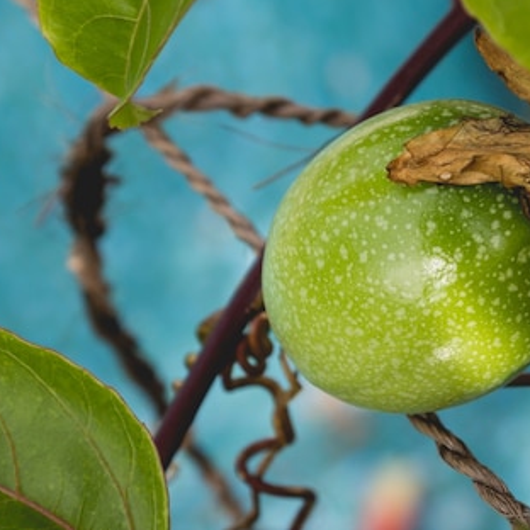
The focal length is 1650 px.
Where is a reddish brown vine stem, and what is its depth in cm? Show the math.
Pixel: (252, 279)
Opposite edges: (157, 449), (459, 4)
Size in the image = √((459 − 157)² + (449 − 4)²) = 538 px
Actual size ≈ 9.8 cm
Depth = focal length × actual size ÷ size in the image = 1650 × 9.8 ÷ 538 = 30.1 cm
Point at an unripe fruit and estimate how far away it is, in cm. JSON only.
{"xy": [413, 274], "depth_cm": 26.1}
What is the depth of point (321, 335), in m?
0.269
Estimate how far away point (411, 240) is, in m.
0.262
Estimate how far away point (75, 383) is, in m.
0.267
